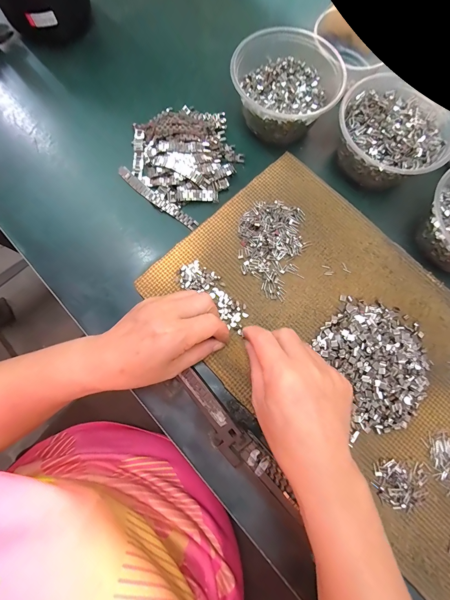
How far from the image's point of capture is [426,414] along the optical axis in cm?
28.3

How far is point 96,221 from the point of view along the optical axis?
1.099ft

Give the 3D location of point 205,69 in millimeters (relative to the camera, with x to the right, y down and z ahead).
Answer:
(-30, -343, 399)

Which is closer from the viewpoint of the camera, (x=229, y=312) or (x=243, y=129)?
(x=229, y=312)

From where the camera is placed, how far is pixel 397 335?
295 mm

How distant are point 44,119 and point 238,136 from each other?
0.876 feet

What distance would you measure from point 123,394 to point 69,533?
274 mm

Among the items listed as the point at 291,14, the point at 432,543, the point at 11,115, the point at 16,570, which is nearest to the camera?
the point at 16,570

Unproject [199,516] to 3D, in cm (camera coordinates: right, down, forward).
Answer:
(-3.0, 25.4, 31.5)

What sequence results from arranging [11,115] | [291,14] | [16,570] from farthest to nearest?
[291,14], [11,115], [16,570]

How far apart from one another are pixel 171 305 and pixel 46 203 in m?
0.241

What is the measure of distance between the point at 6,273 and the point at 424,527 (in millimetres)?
1230

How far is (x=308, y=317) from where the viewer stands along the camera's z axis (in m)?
0.304

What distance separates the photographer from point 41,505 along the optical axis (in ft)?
0.585

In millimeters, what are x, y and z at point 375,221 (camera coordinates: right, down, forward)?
(211, -110, 375)

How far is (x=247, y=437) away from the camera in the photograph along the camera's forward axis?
10.28 inches

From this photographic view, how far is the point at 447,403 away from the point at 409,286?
13.2cm

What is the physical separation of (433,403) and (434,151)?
0.281 meters

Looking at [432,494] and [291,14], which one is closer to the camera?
[432,494]

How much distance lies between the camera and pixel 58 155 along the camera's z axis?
356 mm

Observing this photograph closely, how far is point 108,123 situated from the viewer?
36.9 centimetres

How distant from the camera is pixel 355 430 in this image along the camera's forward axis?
275 millimetres
